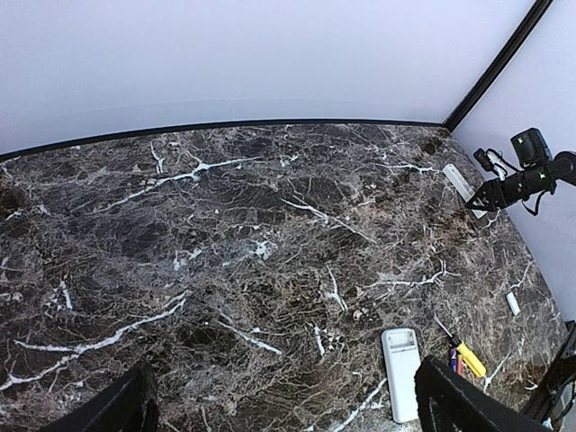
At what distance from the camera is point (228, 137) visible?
0.518 meters

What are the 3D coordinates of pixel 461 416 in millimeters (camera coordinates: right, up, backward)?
(49, -53, -61)

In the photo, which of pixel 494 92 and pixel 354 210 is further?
pixel 494 92

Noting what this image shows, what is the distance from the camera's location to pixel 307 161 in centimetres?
54.1

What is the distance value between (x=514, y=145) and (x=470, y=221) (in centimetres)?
19.9

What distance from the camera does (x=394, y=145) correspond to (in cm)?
66.4

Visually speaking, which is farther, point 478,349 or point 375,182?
point 375,182

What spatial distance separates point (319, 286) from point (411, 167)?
38.6 centimetres

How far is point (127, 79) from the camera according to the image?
39.9 cm

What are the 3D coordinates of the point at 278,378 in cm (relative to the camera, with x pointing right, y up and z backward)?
(-0.2, -18.9, -32.9)

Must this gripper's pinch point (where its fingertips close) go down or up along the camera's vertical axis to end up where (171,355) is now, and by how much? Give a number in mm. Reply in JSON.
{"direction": "down", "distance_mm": 102}

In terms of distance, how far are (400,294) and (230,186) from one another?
309 mm

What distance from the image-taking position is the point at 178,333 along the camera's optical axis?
1.068 ft

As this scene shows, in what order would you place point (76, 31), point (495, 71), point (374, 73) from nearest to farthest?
point (76, 31), point (374, 73), point (495, 71)

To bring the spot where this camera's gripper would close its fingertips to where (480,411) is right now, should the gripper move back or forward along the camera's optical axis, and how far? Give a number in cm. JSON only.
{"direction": "back", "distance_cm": 3.9}

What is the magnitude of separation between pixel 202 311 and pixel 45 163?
339 mm

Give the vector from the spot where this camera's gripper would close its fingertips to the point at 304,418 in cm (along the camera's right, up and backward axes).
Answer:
(2.6, -18.1, -21.6)

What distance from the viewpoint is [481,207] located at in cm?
59.0

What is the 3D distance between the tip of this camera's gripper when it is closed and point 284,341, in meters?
0.282

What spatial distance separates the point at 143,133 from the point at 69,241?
22.0 centimetres

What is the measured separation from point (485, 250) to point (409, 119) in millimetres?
413

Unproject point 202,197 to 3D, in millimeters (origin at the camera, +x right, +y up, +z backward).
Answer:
(-112, 28, -437)

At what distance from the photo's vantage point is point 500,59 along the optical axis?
2.127 ft

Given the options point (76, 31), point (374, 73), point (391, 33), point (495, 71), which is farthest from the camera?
point (495, 71)

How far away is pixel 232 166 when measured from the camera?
19.12 inches

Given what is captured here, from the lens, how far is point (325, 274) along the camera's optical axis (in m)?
0.426

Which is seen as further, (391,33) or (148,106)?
(391,33)
